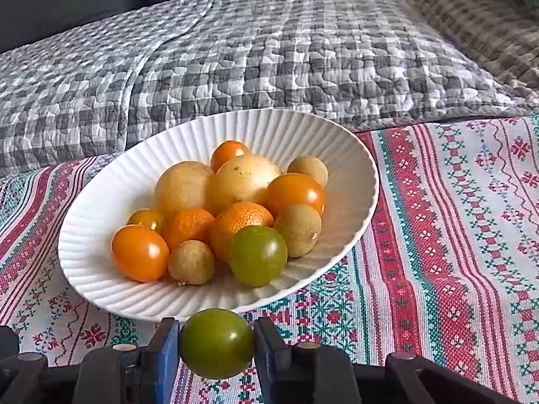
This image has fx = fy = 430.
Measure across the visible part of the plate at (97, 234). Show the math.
Physical size: about 20.5 cm
Opposite edges: (62, 271), (374, 161)
Apparent size = sqrt((374 - 62)^2 + (271 - 161)^2) = 331 px
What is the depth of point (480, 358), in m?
0.18
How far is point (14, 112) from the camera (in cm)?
47.1
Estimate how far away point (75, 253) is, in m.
0.27
